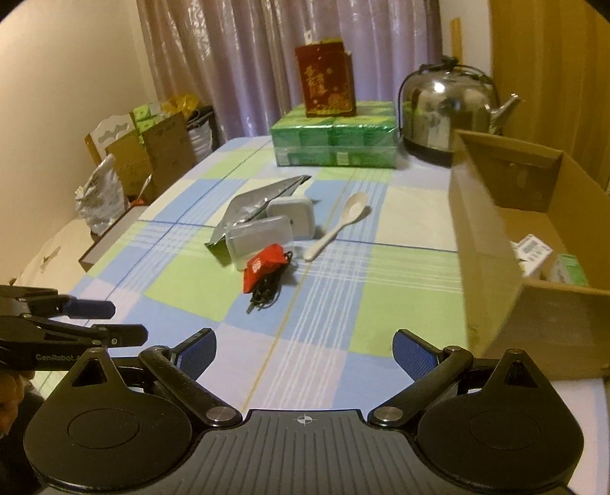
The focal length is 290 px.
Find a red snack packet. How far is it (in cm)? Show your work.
Position in the image: (270, 258)
Endpoints: (243, 281), (283, 250)
Apparent span = √((283 − 243)² + (281 − 250)²) = 51 px
Actual span ≈ 6.2 cm
Depth = focal length × actual span ÷ apparent span = 290 × 6.2 ÷ 51 = 35.3 cm
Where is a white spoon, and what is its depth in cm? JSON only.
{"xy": [354, 206], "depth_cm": 43.0}
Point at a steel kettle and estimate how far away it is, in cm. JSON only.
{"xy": [448, 97], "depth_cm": 45.6}
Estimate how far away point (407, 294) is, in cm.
30.6
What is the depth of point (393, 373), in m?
0.24
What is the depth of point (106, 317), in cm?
21.6
